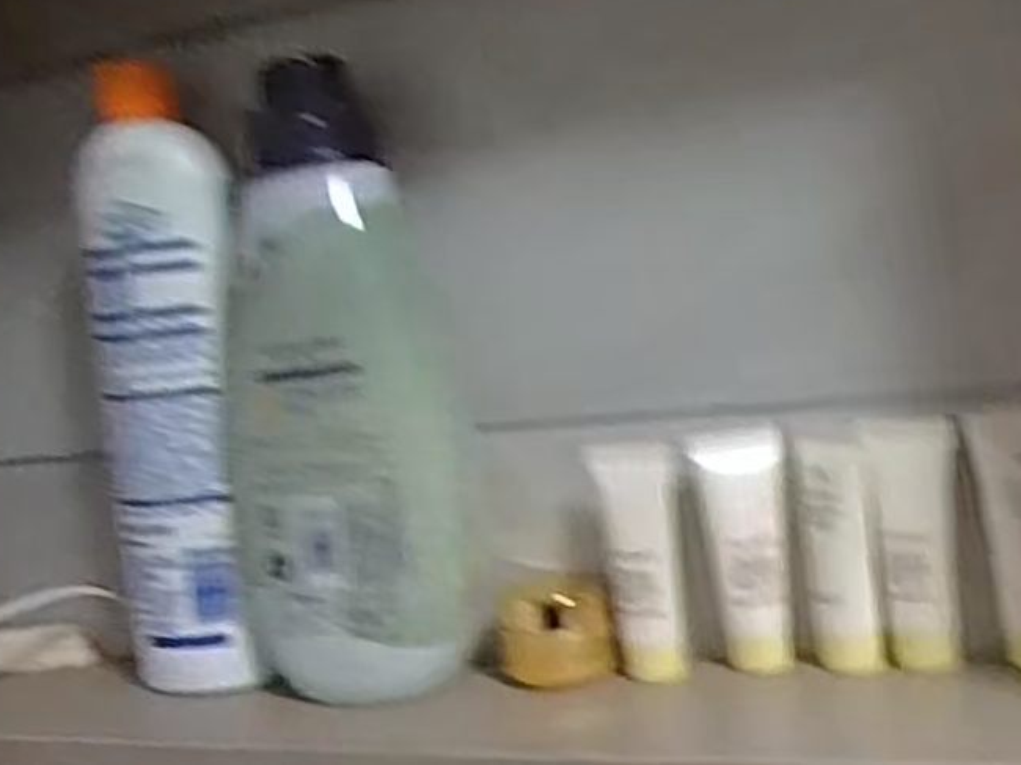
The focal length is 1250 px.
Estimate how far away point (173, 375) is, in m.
0.494
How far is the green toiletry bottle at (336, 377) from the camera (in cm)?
48.1
